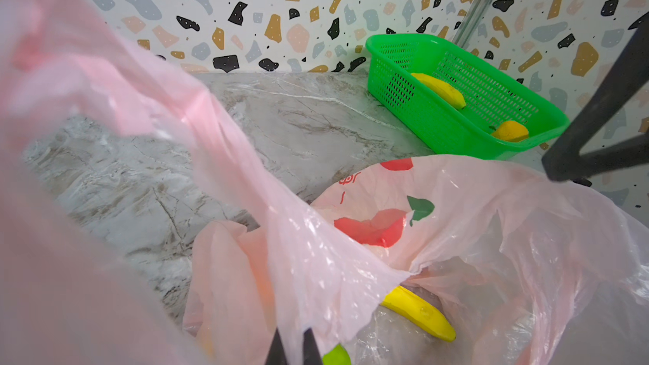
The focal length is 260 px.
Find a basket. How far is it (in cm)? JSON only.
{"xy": [456, 132], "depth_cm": 44.7}
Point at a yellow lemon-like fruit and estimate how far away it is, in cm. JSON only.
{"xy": [510, 132], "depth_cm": 50.6}
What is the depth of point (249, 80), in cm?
54.5
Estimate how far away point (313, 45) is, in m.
0.627
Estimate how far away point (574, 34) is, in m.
0.553
